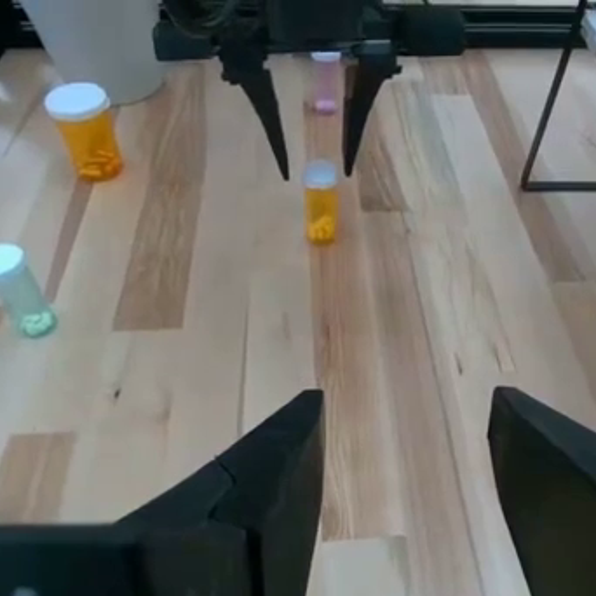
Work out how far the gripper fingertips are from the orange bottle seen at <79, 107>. About 42.8 cm.
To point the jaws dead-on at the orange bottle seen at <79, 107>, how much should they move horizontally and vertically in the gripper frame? Left by 22.2 cm, up by 5.5 cm.
